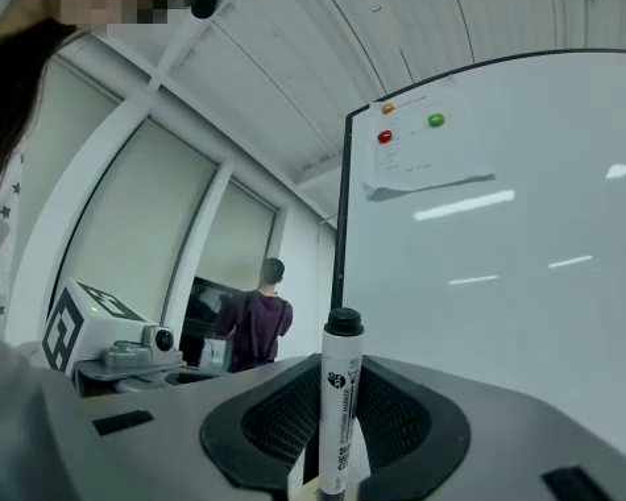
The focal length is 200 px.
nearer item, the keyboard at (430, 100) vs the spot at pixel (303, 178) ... No keyboard in view.
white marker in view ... Y.
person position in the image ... (262, 322)
